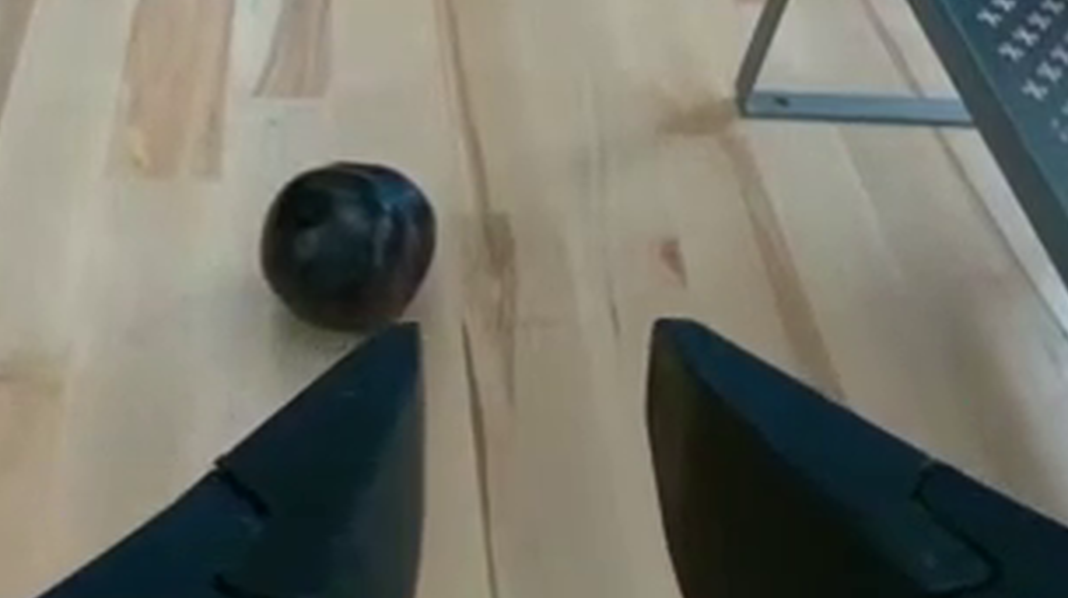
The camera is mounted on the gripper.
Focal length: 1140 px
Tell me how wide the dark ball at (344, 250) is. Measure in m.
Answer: Approx. 0.056 m.
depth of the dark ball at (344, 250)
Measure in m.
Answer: Approx. 0.362 m.
